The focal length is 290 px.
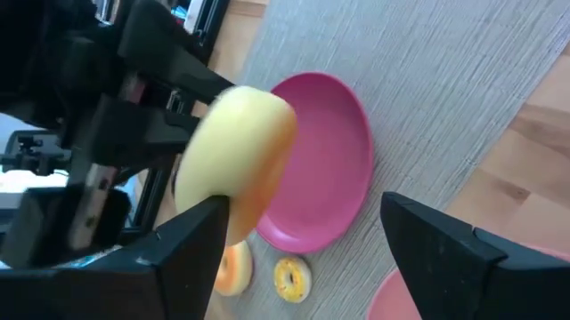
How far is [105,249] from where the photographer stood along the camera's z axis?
0.16 metres

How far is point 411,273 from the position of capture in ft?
0.29

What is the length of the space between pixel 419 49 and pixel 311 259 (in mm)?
238

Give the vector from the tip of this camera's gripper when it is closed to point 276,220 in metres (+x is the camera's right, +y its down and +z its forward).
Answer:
(-0.018, 0.056, 0.249)

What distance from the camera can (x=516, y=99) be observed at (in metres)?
0.20

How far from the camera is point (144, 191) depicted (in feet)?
2.21

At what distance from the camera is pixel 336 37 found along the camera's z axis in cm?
33.3

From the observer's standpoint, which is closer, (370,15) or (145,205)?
(370,15)

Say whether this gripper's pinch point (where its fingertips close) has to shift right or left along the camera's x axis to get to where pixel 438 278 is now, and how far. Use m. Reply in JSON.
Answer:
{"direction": "right", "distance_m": 0.030}

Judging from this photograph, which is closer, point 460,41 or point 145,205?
point 460,41

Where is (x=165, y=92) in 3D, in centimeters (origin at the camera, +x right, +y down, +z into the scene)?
(-6.2, -3.6, 15.3)

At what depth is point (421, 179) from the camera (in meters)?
0.24

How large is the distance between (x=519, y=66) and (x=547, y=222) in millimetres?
110

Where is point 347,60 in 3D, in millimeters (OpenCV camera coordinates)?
(72, -110, 318)

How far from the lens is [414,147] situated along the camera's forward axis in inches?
9.96

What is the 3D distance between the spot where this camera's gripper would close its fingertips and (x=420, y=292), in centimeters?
4.4

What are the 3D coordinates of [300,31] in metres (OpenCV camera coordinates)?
(0.024, -0.170, 0.379)

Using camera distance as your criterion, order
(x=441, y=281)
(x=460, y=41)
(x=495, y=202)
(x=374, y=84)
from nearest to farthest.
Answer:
1. (x=441, y=281)
2. (x=495, y=202)
3. (x=460, y=41)
4. (x=374, y=84)

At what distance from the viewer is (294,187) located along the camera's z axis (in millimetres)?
347

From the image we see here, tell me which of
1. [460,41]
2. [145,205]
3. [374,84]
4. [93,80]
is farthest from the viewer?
[145,205]

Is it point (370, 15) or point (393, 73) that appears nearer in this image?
point (393, 73)

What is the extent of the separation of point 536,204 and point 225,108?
0.21 metres

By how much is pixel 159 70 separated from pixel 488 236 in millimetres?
132

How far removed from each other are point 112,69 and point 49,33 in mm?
27

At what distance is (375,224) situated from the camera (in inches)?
10.64

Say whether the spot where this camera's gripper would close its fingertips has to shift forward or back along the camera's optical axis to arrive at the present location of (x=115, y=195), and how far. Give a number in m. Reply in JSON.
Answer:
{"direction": "forward", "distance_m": 0.051}

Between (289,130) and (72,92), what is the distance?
95 millimetres
